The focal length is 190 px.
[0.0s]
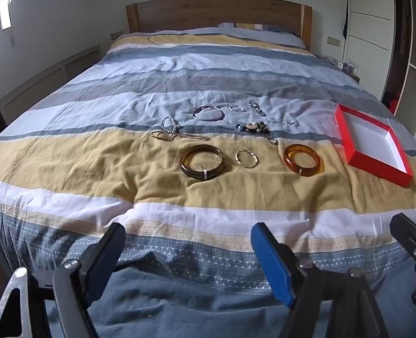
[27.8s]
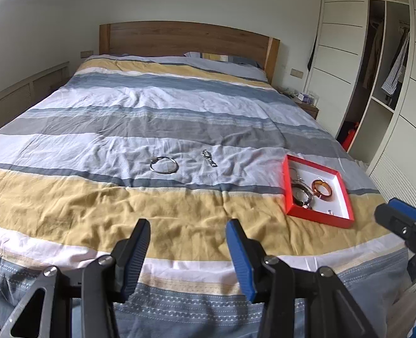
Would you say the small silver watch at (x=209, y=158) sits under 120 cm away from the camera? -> yes
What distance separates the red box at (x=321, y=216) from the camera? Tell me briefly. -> About 40.1 cm from the camera.
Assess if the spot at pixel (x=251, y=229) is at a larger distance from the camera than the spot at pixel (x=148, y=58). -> no
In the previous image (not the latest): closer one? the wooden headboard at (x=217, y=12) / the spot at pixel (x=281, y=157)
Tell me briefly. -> The spot at pixel (x=281, y=157), I think.
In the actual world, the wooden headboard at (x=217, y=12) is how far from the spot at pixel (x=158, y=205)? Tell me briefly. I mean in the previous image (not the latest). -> Estimated: 191.1 cm.
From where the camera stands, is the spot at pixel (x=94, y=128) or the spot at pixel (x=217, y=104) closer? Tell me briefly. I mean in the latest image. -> That's the spot at pixel (x=94, y=128).
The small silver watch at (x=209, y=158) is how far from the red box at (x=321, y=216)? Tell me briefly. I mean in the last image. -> About 33.4 cm.
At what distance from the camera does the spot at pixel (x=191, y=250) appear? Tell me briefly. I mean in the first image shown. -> That's 20.1 cm.
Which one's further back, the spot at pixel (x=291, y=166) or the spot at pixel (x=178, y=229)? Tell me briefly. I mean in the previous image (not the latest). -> The spot at pixel (x=291, y=166) is further.
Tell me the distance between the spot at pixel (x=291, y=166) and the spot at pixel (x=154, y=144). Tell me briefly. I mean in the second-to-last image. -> approx 24.8 cm
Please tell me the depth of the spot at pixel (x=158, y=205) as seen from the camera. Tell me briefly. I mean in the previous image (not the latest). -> 26.0 cm from the camera.
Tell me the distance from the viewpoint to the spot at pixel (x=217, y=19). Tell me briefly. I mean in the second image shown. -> That's 150.1 cm.
